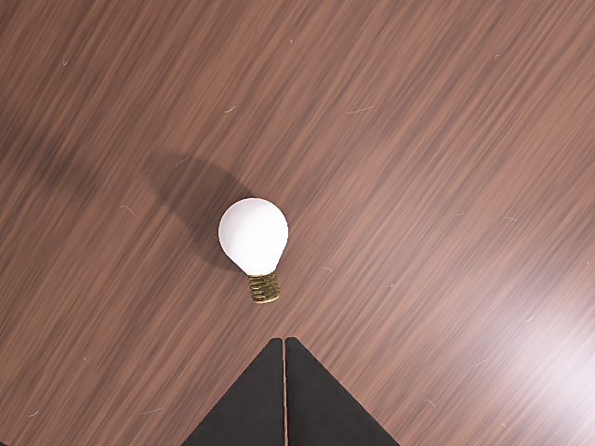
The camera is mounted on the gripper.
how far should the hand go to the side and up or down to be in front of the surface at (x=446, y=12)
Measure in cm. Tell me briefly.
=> Approximately 7.9 cm to the right and 14.2 cm up.
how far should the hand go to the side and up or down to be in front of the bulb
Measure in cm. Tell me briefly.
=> Approximately 1.2 cm to the left and 3.5 cm up.
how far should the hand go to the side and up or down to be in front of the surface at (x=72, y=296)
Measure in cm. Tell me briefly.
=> Approximately 10.9 cm to the left and 0.2 cm up.
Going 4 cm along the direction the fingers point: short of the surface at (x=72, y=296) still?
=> Yep.
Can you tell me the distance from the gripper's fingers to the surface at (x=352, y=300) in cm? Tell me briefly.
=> 6.9 cm.
